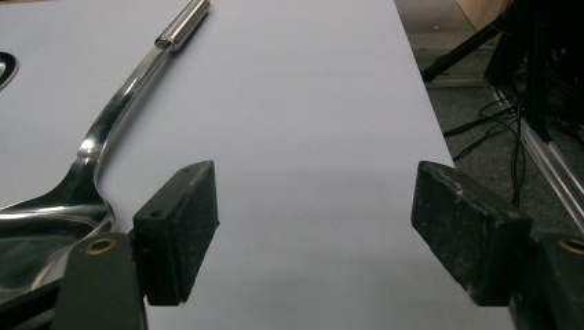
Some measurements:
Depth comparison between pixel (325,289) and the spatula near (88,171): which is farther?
spatula near (88,171)
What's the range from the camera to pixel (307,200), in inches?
5.8
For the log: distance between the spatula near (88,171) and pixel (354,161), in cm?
15.0
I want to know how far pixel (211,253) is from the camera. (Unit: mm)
135
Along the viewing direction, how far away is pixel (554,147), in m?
0.953
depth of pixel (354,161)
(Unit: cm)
15.9
